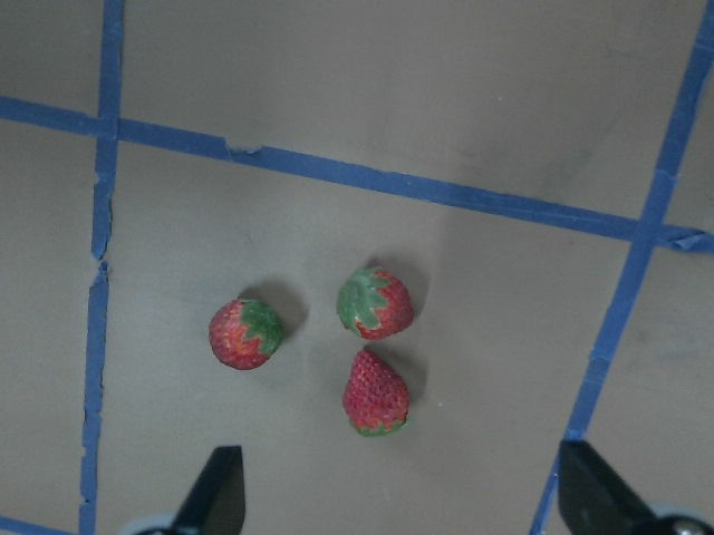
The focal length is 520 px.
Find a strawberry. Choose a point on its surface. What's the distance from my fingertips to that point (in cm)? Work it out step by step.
Where the fingertips would meet: at (398, 455), depth ≈ 16.0 cm
Strawberry: at (247, 333), depth ≈ 22.4 cm
Forward = object depth − fingertip depth = 22.4 − 16.0 = 6.4 cm
Right of the fingertips ≈ -6.0 cm
Down from the fingertips ≈ -3.0 cm
Distance = √(forward² + right² + down²) = √(6.4² + (-6.0)² + (-3.0)²) = 9.3 cm
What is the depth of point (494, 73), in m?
0.214
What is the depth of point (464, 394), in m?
0.254
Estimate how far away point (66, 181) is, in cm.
24.0
